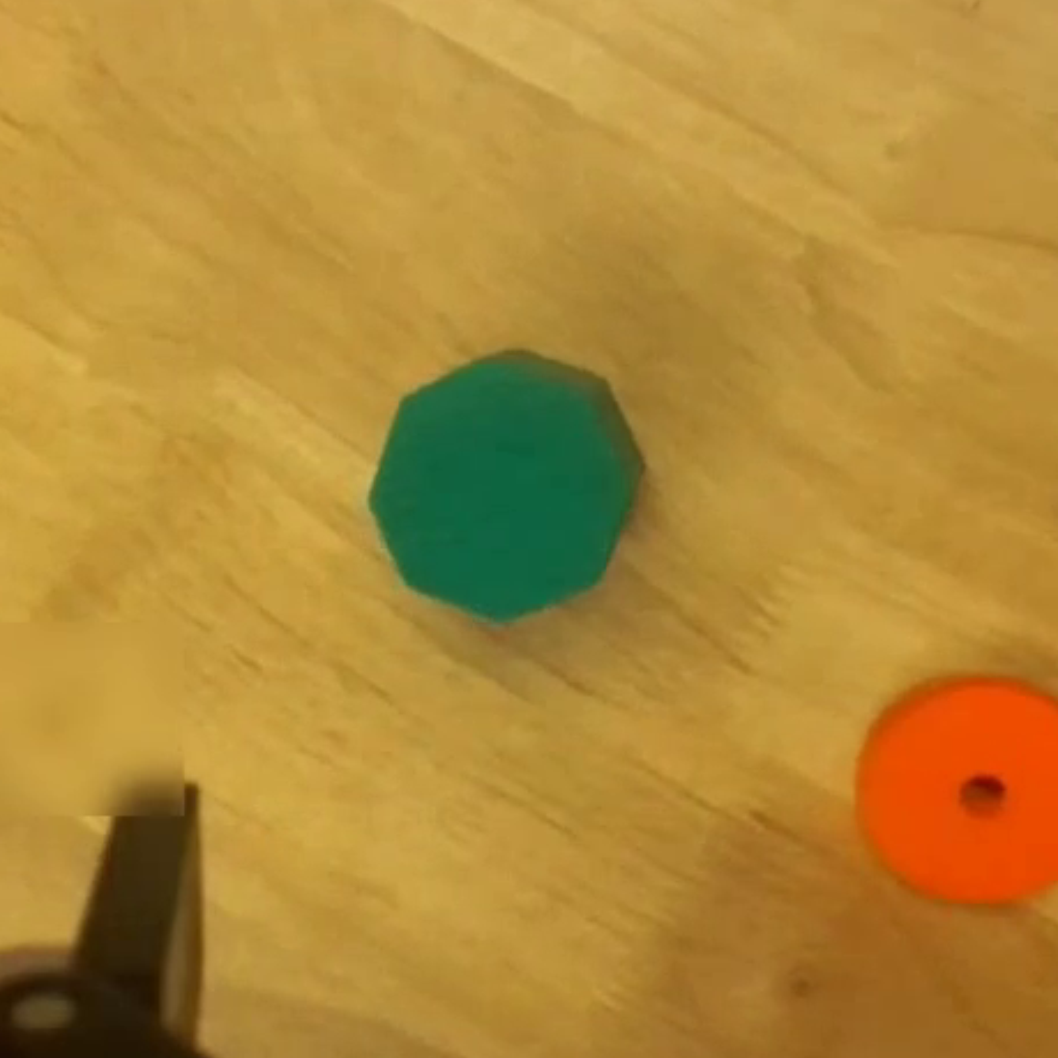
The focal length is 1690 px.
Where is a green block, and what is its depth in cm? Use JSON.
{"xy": [503, 487], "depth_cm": 24.7}
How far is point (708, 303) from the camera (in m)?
0.273
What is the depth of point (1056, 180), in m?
0.258
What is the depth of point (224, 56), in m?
0.281
